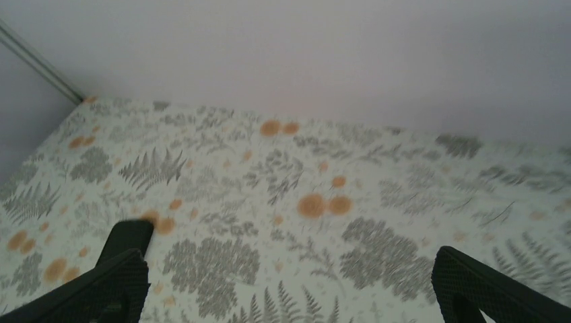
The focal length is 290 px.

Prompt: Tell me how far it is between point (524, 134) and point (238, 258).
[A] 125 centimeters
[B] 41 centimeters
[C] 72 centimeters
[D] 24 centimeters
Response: [B] 41 centimeters

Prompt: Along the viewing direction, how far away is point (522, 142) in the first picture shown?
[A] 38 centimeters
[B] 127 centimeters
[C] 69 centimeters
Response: [A] 38 centimeters

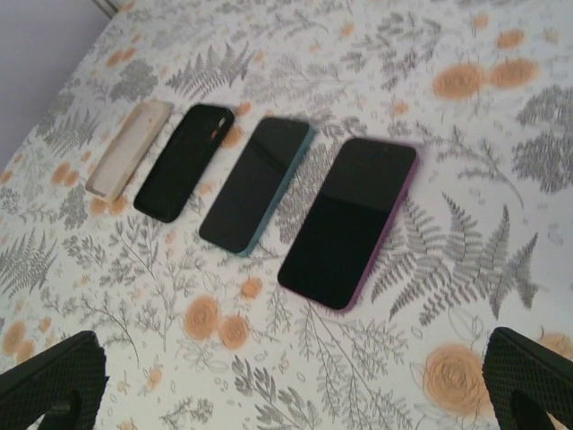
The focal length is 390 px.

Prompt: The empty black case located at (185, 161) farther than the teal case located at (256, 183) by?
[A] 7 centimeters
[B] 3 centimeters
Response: [A] 7 centimeters

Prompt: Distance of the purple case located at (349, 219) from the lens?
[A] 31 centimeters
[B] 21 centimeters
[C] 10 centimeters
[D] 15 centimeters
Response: [A] 31 centimeters

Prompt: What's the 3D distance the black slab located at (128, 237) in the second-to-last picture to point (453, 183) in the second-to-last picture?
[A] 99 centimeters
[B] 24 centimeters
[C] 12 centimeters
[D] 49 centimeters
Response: [D] 49 centimeters

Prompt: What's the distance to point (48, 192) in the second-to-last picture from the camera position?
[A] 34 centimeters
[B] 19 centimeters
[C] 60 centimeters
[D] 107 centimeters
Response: [C] 60 centimeters

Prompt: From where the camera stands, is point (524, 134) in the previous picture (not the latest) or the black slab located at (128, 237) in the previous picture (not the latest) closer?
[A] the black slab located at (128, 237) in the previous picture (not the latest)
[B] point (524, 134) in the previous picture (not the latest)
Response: [B] point (524, 134) in the previous picture (not the latest)

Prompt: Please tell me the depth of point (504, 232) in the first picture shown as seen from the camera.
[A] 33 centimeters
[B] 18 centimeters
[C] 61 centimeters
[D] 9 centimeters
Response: [A] 33 centimeters

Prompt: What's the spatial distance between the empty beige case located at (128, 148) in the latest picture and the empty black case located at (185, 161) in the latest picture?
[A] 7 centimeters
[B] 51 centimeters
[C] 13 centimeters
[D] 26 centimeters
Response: [C] 13 centimeters

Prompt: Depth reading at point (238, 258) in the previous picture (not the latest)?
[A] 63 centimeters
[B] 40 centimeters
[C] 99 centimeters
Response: [B] 40 centimeters

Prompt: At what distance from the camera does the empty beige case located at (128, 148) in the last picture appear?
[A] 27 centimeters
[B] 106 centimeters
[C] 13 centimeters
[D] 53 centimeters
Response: [D] 53 centimeters

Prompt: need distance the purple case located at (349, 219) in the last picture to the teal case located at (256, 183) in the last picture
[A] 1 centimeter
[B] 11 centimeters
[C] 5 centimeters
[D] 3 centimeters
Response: [B] 11 centimeters

